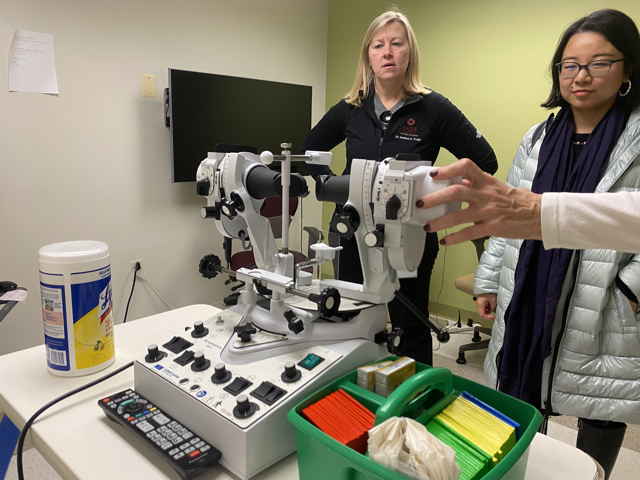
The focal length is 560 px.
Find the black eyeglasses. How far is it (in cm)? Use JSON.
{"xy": [589, 67], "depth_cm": 126.1}
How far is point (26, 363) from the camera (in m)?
1.106
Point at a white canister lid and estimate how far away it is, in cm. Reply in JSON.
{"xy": [73, 251], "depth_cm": 98.5}
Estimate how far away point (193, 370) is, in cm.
92.9
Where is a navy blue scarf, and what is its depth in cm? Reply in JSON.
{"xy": [550, 262], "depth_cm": 132.6}
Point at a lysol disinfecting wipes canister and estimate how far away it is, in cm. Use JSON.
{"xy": [76, 306], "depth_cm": 98.4}
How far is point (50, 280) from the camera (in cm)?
97.1
